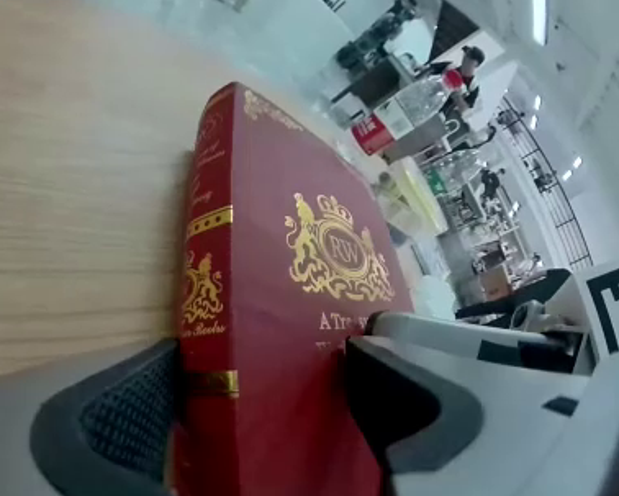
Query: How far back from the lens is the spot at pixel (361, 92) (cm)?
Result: 221.1
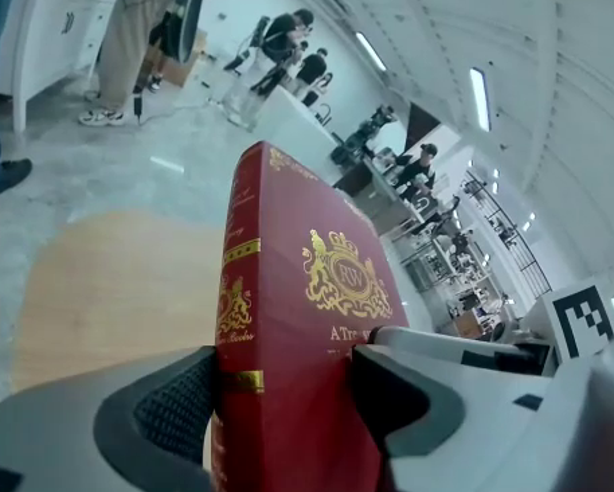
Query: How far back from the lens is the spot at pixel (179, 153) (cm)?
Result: 117.6
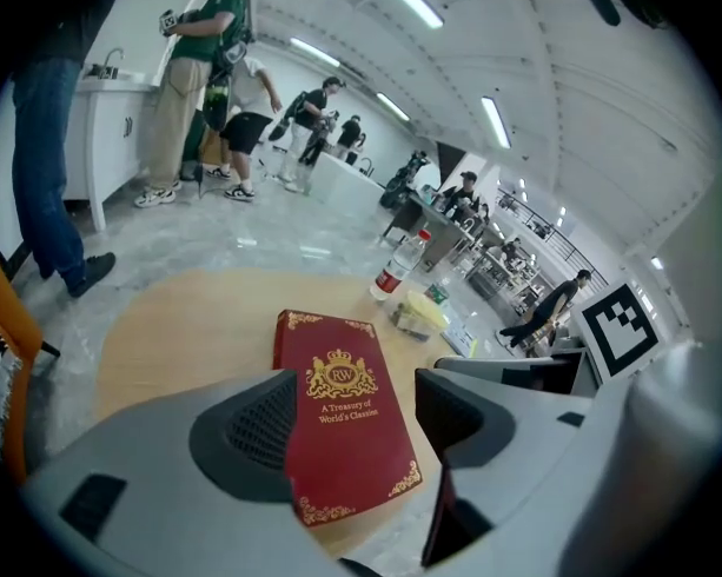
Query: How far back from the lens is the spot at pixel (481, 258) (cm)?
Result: 358.9
